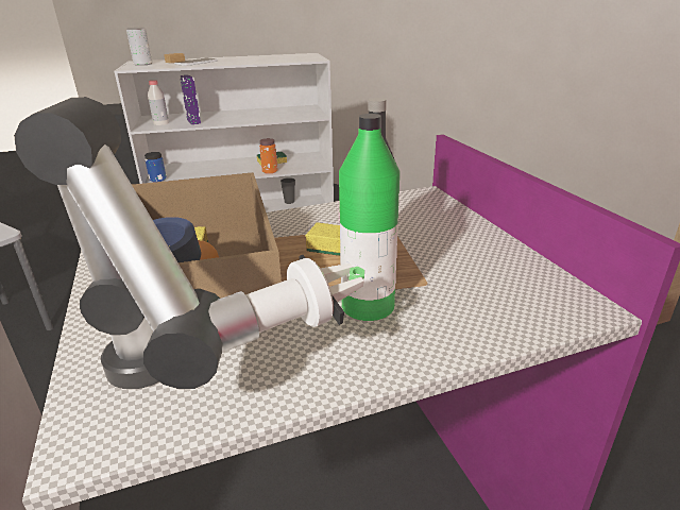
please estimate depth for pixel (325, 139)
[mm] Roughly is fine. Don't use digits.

one thousand nine hundred eighty-eight millimetres

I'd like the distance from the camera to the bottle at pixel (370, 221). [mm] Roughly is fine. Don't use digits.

six hundred eighty-four millimetres

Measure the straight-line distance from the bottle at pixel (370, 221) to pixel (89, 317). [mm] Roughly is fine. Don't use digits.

three hundred eighty-three millimetres

